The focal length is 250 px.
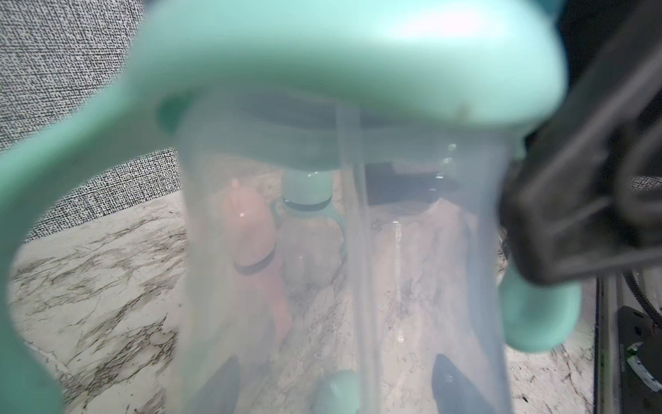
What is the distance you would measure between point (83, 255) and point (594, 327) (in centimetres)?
72.3

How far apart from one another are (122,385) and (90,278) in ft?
0.539

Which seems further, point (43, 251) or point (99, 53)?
point (99, 53)

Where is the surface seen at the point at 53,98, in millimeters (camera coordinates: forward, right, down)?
(393, -424, -155)

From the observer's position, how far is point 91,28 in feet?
1.308

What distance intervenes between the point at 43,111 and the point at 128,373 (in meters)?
0.395

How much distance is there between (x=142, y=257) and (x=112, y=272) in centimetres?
3.8

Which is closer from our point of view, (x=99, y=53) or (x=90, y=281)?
(x=90, y=281)

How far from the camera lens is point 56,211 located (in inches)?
16.54

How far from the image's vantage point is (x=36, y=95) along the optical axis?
1.250ft

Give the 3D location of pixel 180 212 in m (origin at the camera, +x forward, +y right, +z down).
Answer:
(0.454, -0.271, 0.010)

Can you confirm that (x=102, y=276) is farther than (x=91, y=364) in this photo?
Yes

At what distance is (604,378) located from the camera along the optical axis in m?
0.283

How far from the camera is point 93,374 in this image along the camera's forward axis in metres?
0.246

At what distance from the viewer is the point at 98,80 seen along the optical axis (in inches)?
16.55

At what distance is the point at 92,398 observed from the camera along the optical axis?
0.756ft

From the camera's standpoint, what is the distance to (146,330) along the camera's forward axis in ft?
0.931

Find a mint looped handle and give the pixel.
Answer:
(314,47)
